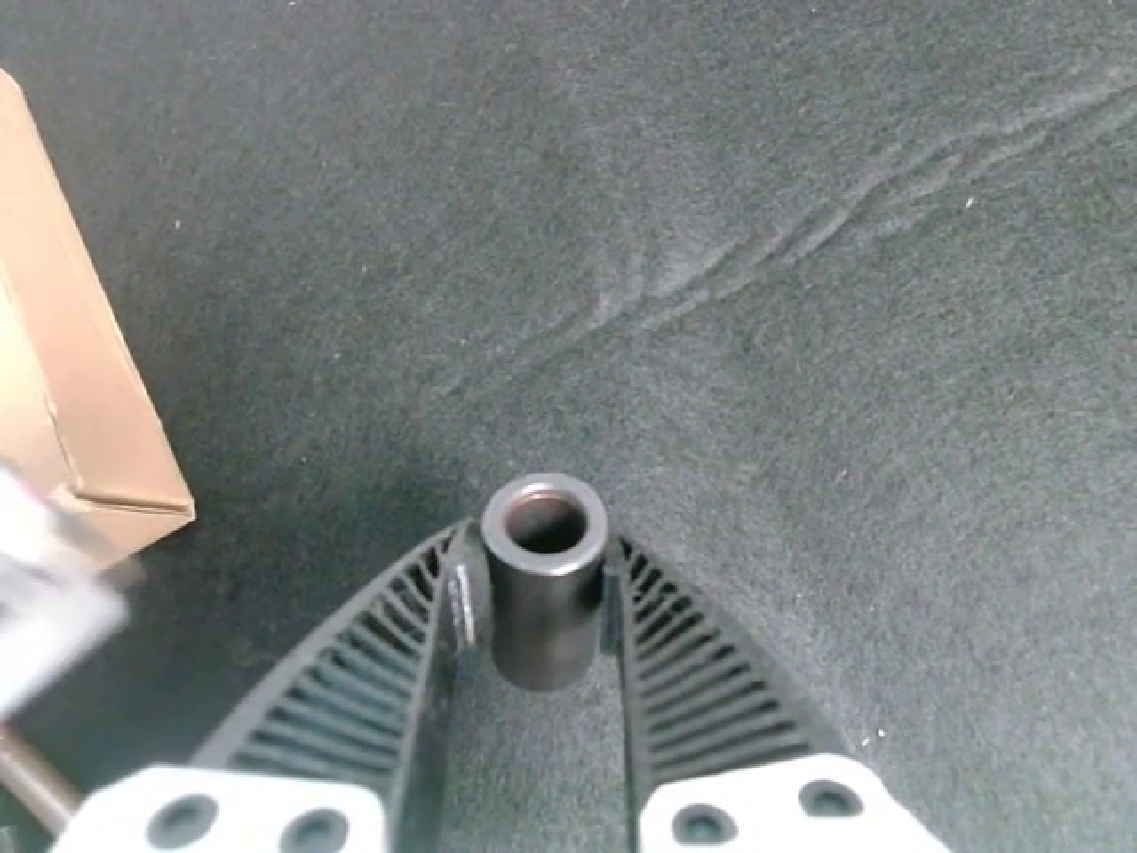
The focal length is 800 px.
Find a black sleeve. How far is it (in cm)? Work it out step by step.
Pixel: (542, 578)
Edges: (491, 581), (603, 581)
Apparent size = 603 - 491 = 112 px
Actual size ~ 1.7 cm
Distance = focal length * actual size / apparent size = 800 * 1.7 / 112 = 12.1 cm
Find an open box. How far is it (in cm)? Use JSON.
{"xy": [71, 358], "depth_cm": 18.8}
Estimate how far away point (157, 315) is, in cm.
21.7
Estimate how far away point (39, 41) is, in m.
0.244
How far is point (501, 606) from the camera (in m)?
0.128
